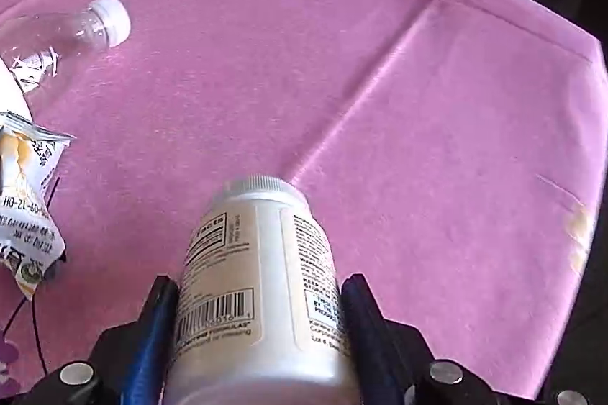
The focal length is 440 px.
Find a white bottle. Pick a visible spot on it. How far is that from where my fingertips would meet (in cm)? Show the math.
Where the fingertips would meet: pixel (257, 303), depth ≈ 12.9 cm
White bottle: pixel (263, 378), depth ≈ 8.1 cm
Forward = object depth - fingertip depth = 8.1 - 12.9 = -4.8 cm
Right of the fingertips ≈ 0.1 cm
Down from the fingertips ≈ 0.2 cm
Distance = √(forward² + right² + down²) = √((-4.8)² + 0.1² + 0.2²) = 4.8 cm
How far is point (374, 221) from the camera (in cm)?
19.9
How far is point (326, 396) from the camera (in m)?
0.085
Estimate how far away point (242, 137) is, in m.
0.226
